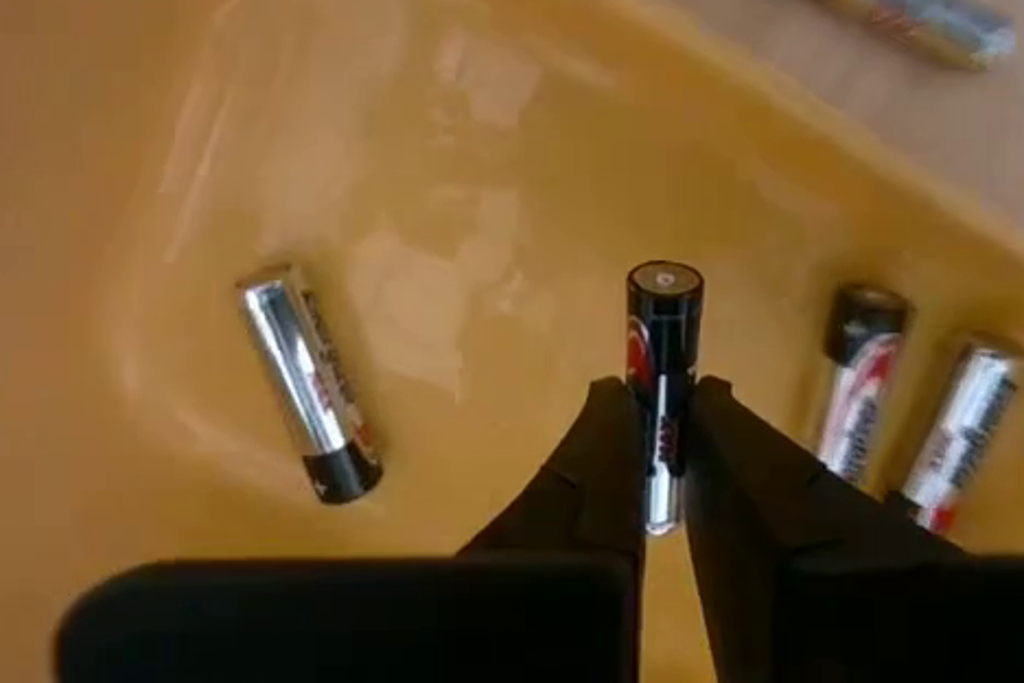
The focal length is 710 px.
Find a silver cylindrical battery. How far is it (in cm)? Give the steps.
Position in the image: (981, 390)
Opposite edges: (937, 420), (988, 445)
Size in pixels = √((988 − 937)² + (445 − 420)²) = 57 px
Physical size ≈ 1.1 cm
Depth = focal length × physical size / size in pixels = 710 × 1.1 / 57 = 13.7 cm
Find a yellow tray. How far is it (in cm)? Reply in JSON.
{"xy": [233, 82], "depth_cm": 13.0}
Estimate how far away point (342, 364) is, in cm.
14.9
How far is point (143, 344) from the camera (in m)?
0.147
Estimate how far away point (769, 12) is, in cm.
12.7
